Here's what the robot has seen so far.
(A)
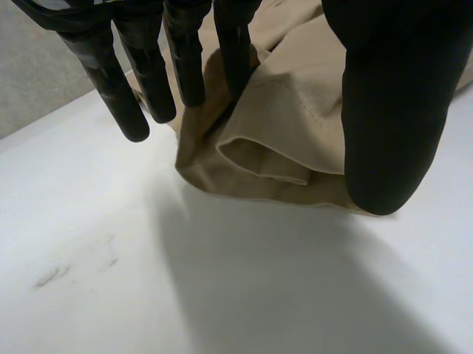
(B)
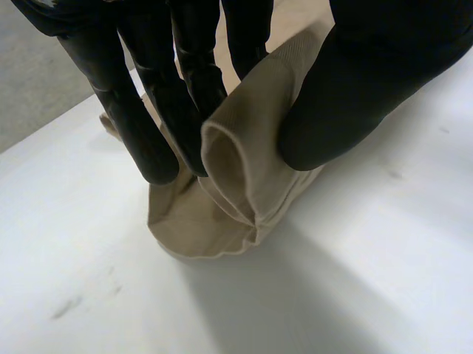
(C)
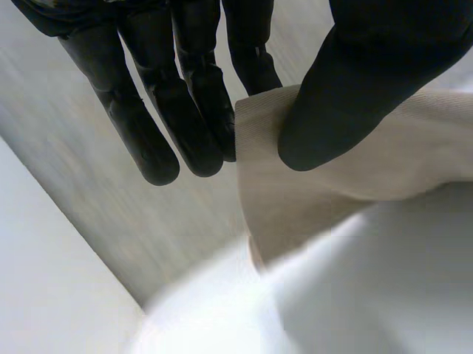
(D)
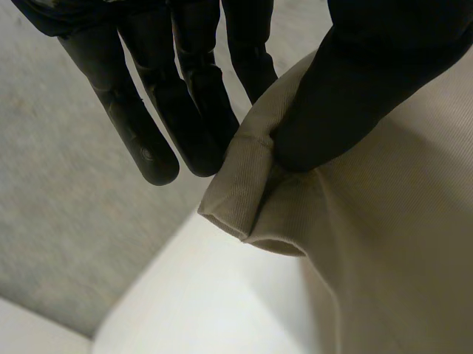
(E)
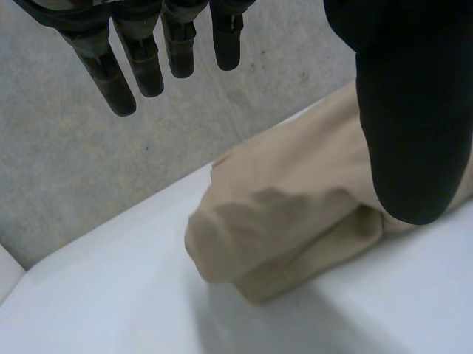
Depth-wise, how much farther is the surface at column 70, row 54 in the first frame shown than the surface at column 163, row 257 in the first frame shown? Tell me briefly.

Roughly 44.1 cm farther from the camera.

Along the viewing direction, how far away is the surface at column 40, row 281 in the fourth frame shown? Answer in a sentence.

It's roughly 59.3 cm from the lens.

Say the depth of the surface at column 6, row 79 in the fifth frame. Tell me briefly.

Close to 54.9 cm.

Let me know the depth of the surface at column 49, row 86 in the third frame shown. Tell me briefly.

Estimated at 58.0 cm.

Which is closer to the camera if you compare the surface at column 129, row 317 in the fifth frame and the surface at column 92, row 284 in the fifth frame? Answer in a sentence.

I'd say the surface at column 129, row 317 in the fifth frame.

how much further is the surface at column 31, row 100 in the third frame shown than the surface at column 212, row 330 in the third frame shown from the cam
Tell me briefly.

Roughly 19.8 cm farther from the camera.

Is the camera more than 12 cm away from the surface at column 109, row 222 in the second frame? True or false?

true

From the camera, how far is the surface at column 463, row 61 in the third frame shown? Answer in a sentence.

I'd say 62.7 cm.

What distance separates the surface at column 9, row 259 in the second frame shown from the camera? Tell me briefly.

Close to 31.9 cm.

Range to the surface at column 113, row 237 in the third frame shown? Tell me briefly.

Roughly 63.8 cm from the viewpoint.

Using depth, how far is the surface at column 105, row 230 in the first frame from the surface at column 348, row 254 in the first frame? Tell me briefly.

~16.6 cm

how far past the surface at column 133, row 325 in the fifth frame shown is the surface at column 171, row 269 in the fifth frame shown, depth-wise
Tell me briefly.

6.0 cm.

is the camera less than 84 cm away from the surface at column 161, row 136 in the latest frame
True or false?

true

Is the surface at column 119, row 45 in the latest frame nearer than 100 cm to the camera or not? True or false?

true

